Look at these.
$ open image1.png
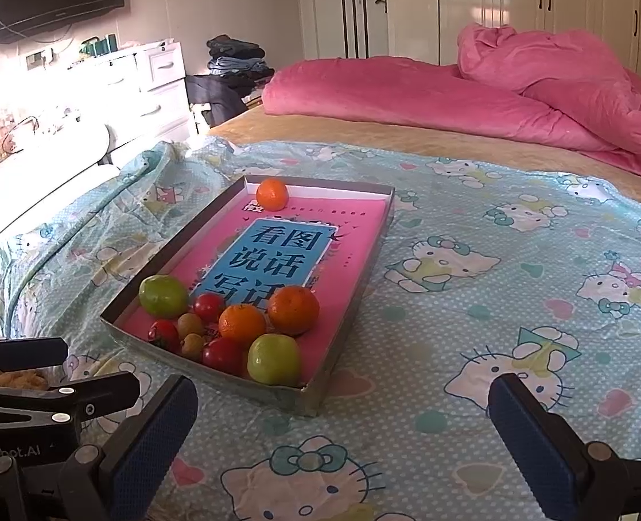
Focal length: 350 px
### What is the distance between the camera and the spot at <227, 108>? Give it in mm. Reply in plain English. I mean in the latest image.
The camera is separated from the spot at <227, 108> by 1631 mm.

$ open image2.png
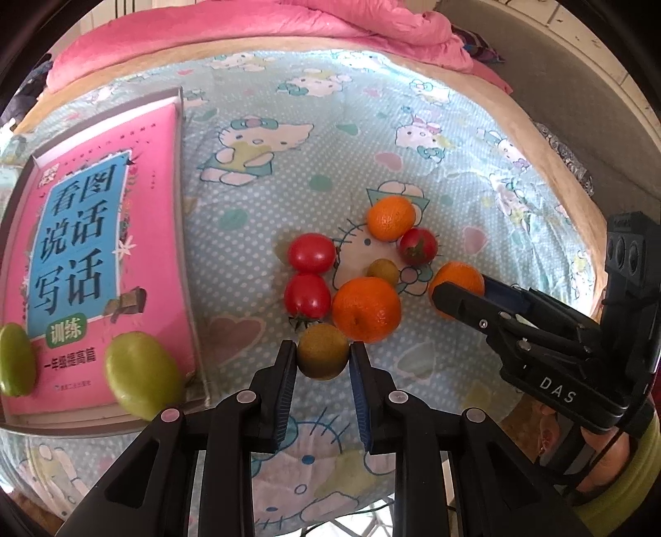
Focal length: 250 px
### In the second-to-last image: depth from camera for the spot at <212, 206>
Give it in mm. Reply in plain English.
Relative to the camera, the spot at <212, 206> sits at a depth of 447 mm.

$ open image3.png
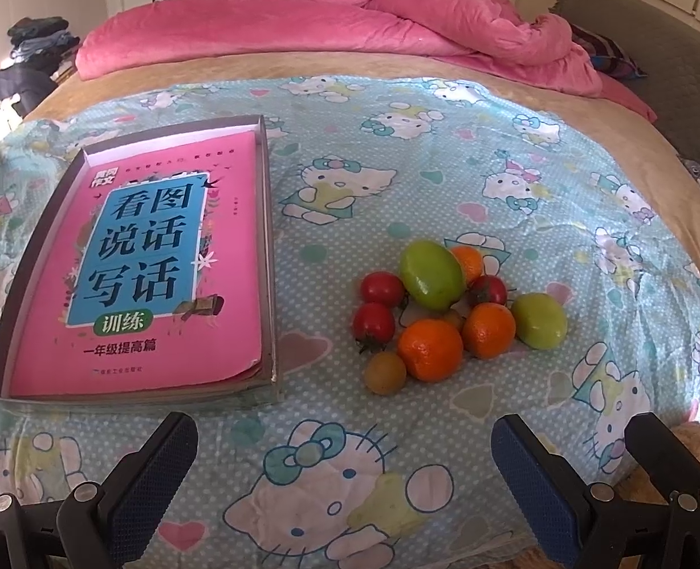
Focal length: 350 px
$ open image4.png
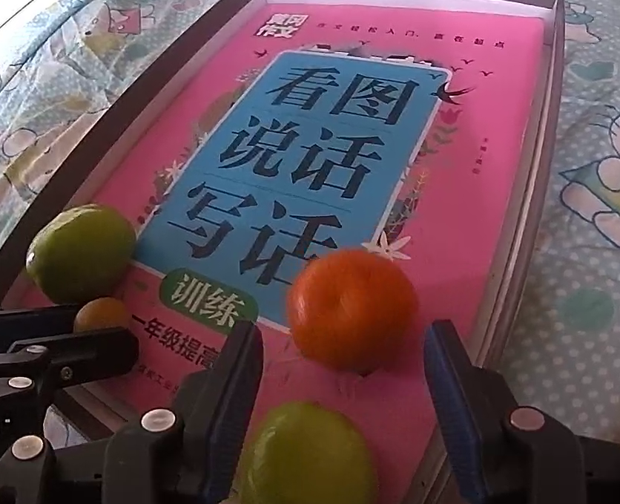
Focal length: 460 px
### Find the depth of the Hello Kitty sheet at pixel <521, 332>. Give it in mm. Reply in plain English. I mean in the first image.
Looking through the camera, the Hello Kitty sheet at pixel <521, 332> is about 277 mm away.

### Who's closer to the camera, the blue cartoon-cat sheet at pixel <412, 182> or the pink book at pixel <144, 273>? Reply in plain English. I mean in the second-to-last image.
From the camera's viewpoint, the closer of the blue cartoon-cat sheet at pixel <412, 182> and the pink book at pixel <144, 273> is the pink book.

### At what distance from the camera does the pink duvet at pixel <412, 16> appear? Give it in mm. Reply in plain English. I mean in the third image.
The scene depth at the pink duvet at pixel <412, 16> is 635 mm.

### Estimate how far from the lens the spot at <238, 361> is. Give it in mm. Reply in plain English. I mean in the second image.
The camera is separated from the spot at <238, 361> by 139 mm.

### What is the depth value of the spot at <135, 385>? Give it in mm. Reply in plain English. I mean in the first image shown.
In camera coordinates, the spot at <135, 385> has a depth of 151 mm.

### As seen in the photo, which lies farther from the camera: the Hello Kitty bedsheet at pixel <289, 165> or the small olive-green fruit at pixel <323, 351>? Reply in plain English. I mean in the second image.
Between the Hello Kitty bedsheet at pixel <289, 165> and the small olive-green fruit at pixel <323, 351>, the more distant from the lens is the Hello Kitty bedsheet.

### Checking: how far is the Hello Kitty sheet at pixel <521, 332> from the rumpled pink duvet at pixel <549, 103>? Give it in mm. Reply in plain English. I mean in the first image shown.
The segment joining the Hello Kitty sheet at pixel <521, 332> and the rumpled pink duvet at pixel <549, 103> has a length of 717 mm.

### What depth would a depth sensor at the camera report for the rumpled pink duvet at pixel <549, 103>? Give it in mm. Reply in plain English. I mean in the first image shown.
Seen from the camera, the rumpled pink duvet at pixel <549, 103> lies at a depth of 674 mm.

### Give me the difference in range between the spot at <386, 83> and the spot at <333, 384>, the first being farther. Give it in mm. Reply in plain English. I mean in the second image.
The depth gap between the spot at <333, 384> and the farther spot at <386, 83> is 193 mm.

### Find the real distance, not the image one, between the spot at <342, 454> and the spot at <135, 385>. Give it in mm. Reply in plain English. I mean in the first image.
The direct distance between the spot at <342, 454> and the spot at <135, 385> works out to 141 mm.

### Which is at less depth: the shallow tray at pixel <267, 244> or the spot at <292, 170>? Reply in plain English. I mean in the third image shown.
Of the shallow tray at pixel <267, 244> and the spot at <292, 170>, the camera is closer to the shallow tray at pixel <267, 244>.

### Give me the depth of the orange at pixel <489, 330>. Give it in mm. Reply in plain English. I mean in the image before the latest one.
The orange at pixel <489, 330> has a depth from the camera of 223 mm.

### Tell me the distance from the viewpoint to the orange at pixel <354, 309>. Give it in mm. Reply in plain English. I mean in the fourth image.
Looking through the camera, the orange at pixel <354, 309> is about 138 mm away.

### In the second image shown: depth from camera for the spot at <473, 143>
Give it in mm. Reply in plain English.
The camera sees the spot at <473, 143> at a depth of 319 mm.

